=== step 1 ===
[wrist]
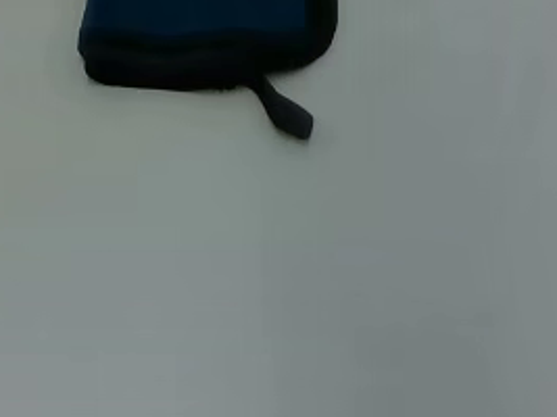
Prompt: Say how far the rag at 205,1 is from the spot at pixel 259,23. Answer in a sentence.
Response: I get 0.027 m.

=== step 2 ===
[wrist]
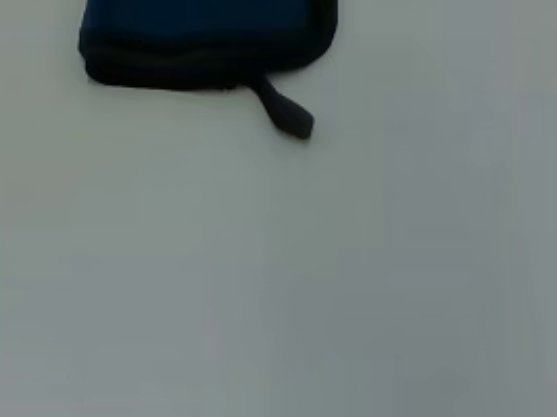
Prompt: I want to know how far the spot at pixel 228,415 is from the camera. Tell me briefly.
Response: About 0.482 m.

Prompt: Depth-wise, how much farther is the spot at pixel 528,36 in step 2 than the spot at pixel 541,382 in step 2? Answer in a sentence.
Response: The spot at pixel 528,36 in step 2 is 0.078 m farther back.

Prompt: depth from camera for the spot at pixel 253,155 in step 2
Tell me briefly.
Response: Close to 0.538 m.

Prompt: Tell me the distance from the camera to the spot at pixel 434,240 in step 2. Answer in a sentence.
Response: I'd estimate 0.521 m.

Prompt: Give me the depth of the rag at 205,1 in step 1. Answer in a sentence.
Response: It's roughly 0.558 m from the lens.

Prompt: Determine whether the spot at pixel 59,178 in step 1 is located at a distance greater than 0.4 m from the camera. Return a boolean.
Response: True

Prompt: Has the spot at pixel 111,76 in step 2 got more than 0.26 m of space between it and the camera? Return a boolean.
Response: True

